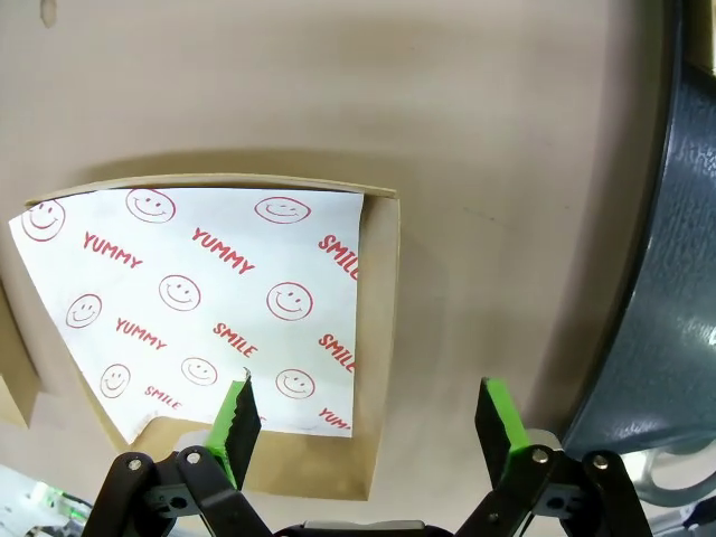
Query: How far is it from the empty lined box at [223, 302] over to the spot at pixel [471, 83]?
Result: Looks like 4.8 inches.
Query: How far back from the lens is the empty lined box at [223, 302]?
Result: 6.1 inches.
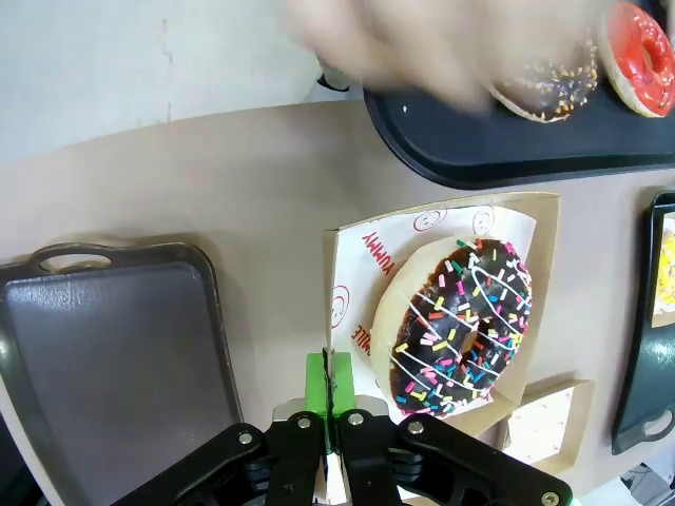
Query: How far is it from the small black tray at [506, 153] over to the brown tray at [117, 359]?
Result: Looks like 14.8 inches.
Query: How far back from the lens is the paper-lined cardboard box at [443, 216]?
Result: 6.0 inches.
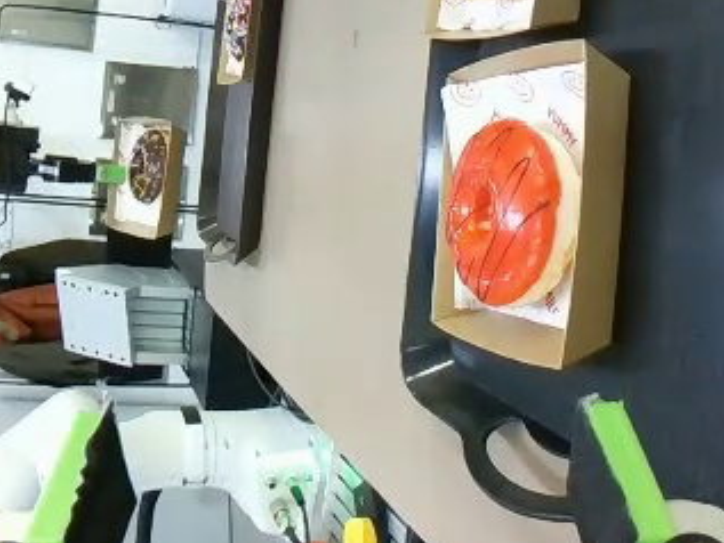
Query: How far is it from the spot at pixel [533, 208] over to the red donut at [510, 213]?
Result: Looks like 0.7 inches.
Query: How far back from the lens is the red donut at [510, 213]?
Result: 15.4 inches.
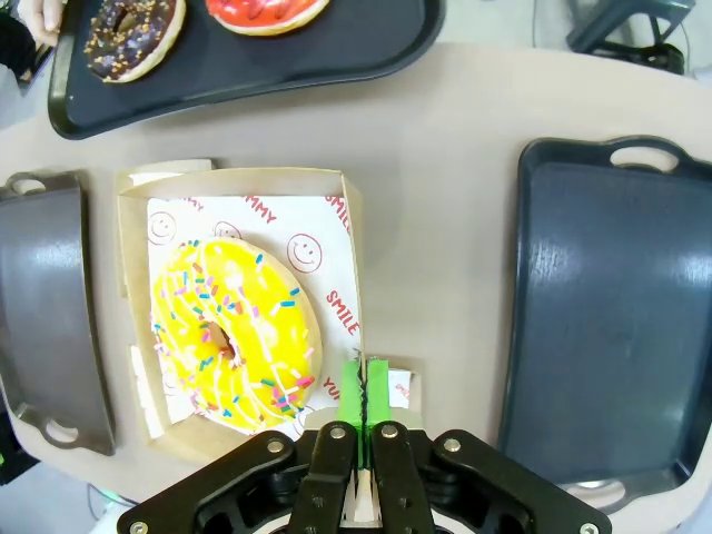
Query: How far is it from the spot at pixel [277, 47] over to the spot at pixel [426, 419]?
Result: Looks like 14.7 inches.
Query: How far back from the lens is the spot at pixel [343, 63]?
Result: 10.0 inches.
